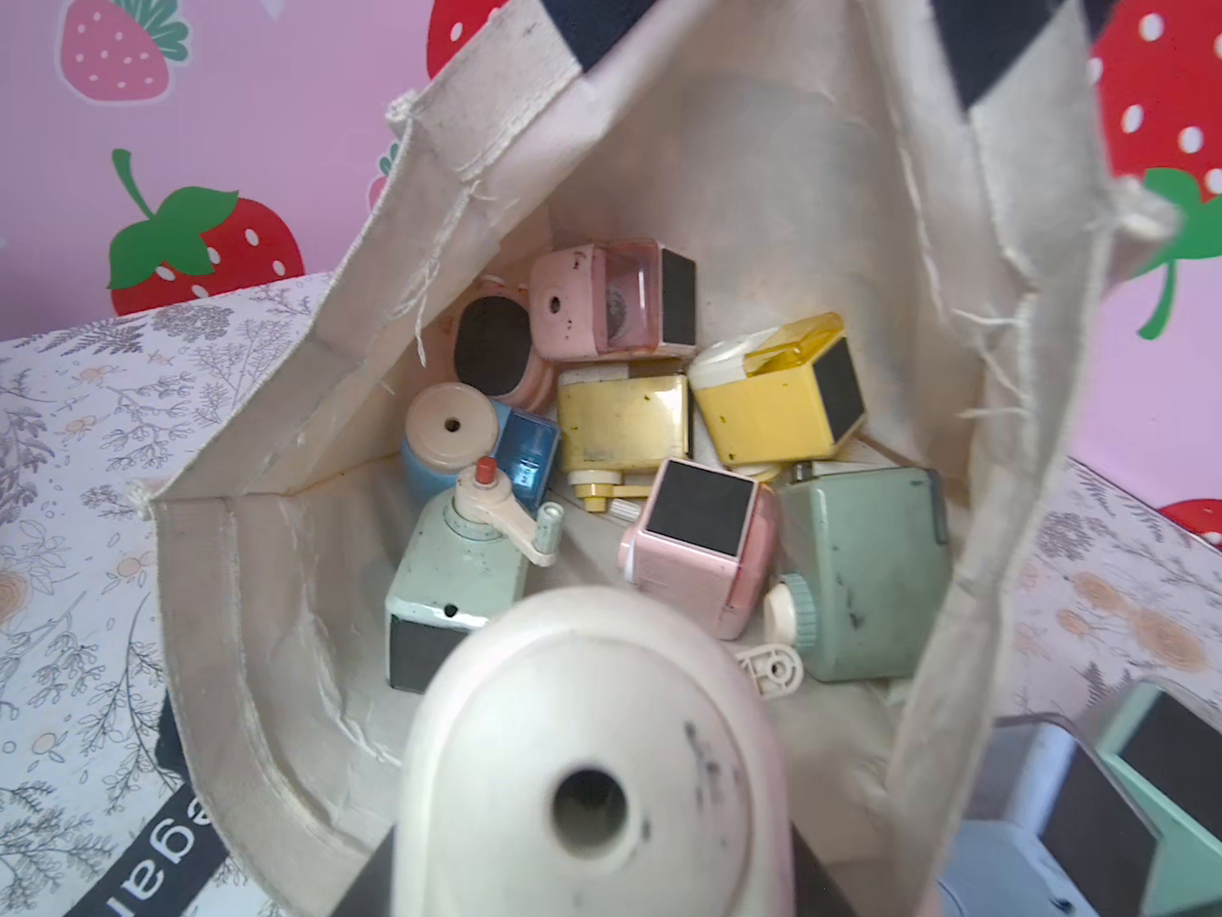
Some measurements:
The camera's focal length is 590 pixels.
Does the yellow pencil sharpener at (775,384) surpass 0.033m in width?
yes

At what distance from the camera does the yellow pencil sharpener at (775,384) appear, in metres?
about 0.298m

